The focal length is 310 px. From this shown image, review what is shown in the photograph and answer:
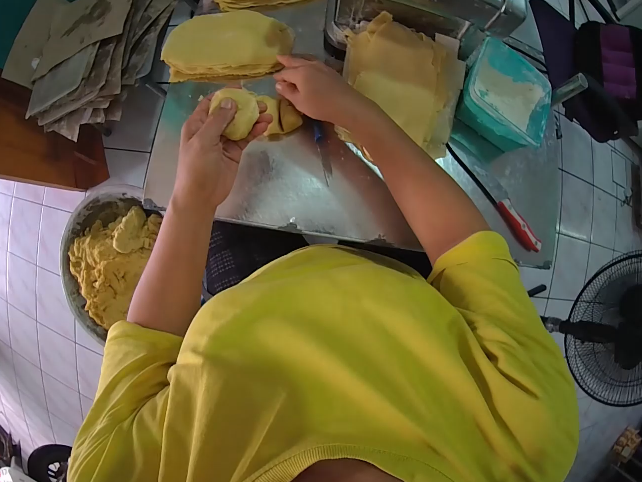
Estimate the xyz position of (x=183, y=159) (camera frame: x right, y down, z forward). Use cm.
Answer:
(-13.1, -7.7, 26.4)

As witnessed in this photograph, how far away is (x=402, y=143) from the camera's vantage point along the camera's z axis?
0.314 metres

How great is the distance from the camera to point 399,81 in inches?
13.97

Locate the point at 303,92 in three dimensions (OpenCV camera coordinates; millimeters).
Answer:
(-17, -172, 325)

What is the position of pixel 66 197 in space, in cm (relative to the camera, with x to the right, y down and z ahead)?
(-108.9, -17.3, 97.4)

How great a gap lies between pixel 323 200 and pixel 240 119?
177mm

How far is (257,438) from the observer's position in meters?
0.149

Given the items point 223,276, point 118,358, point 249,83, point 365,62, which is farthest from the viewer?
point 223,276

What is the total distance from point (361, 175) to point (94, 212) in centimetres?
65.2

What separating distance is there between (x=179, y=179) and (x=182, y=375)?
18.2cm

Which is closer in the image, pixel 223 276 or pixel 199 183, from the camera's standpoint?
pixel 199 183

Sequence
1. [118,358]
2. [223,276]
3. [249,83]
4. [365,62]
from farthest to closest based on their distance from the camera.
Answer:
1. [223,276]
2. [249,83]
3. [365,62]
4. [118,358]

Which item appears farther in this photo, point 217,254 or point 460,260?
point 217,254

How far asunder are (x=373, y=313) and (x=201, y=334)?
0.437 ft

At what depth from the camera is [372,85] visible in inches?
14.28

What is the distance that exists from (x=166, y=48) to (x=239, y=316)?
416 millimetres

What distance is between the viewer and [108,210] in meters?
0.646

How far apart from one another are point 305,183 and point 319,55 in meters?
0.212

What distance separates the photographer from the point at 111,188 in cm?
58.7

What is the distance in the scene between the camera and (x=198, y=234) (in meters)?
0.300

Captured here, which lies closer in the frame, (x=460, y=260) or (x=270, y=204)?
(x=460, y=260)

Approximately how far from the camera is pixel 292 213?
0.417m

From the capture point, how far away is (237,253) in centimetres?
50.8
